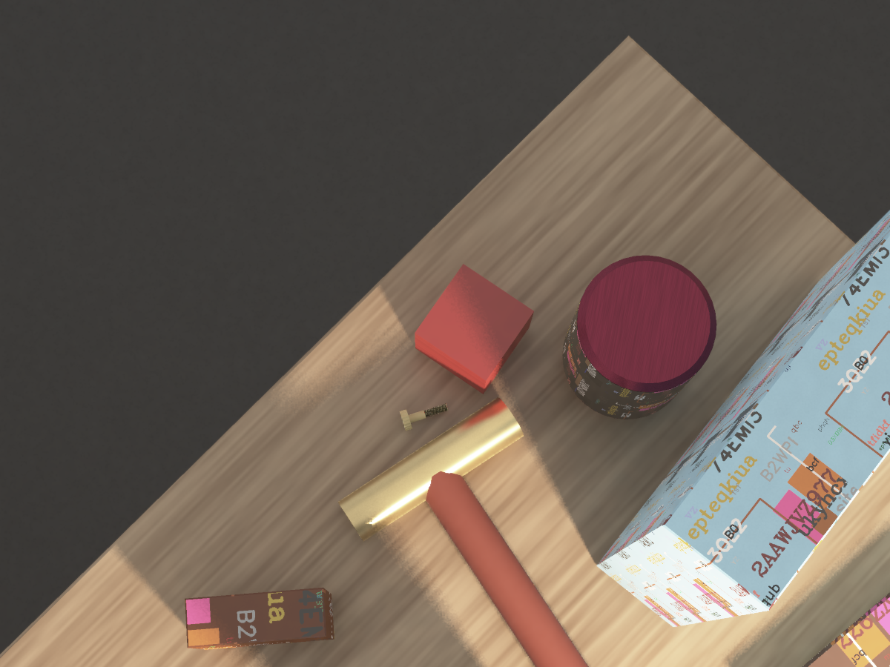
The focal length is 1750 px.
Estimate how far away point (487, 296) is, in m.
0.985
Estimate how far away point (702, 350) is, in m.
0.918
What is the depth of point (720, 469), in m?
0.729
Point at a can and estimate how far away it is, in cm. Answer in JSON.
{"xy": [638, 336], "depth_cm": 91.9}
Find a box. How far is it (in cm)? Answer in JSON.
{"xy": [259, 619], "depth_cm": 91.6}
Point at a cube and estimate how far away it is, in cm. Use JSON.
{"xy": [473, 328], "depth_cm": 98.2}
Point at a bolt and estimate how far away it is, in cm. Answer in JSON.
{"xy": [420, 415], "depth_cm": 101.2}
